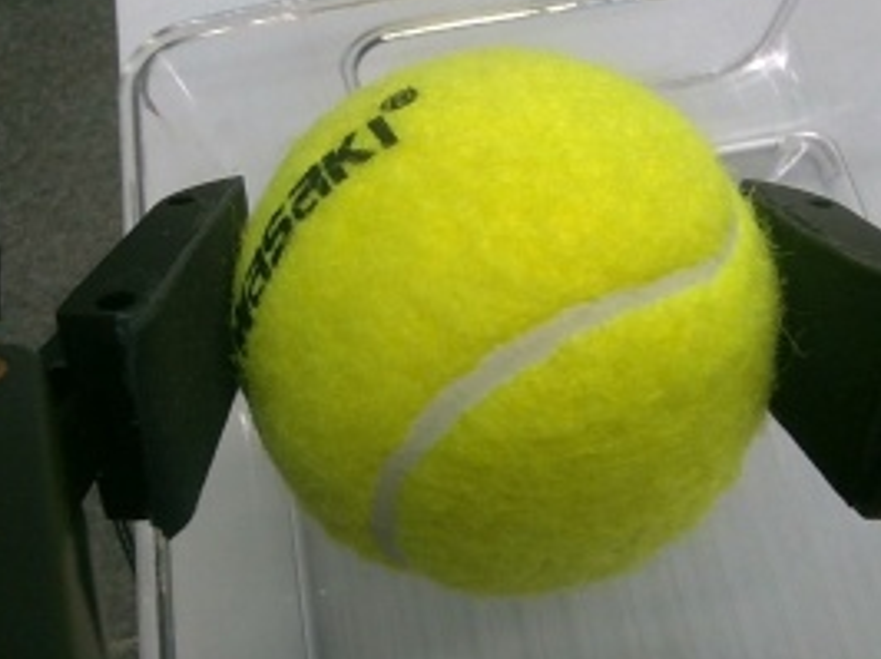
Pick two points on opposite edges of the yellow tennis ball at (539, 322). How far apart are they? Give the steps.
True span: about 6.5 cm
Edge pixels: (243, 322), (776, 322)
Span in pixels = 776 - 243 = 533 px
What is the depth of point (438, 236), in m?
0.075
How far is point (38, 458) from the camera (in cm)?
6.2
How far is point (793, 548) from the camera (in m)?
0.147
